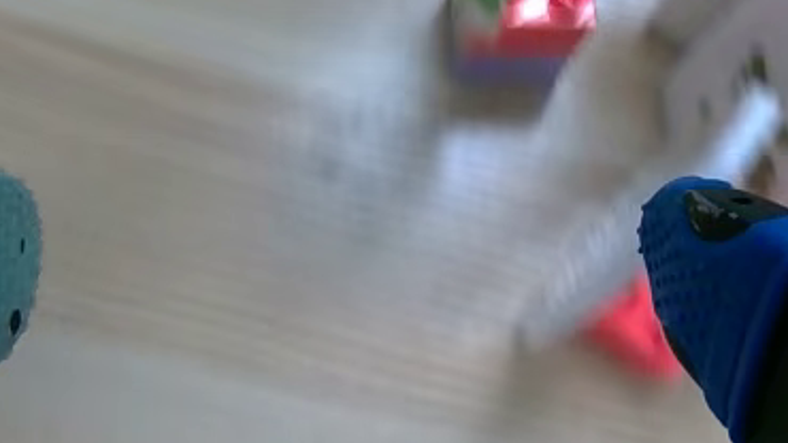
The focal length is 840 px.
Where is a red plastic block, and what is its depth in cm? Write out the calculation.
Pixel: (629, 333)
Opposite edges: (611, 302), (683, 374)
Size in pixels = √((683 - 611)² + (374 - 302)²) = 102 px
Physical size ≈ 2.9 cm
Depth = focal length · physical size / size in pixels = 840 · 2.9 / 102 = 23.9 cm
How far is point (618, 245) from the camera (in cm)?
24.0
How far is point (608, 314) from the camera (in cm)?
23.4
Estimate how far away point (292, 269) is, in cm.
23.0
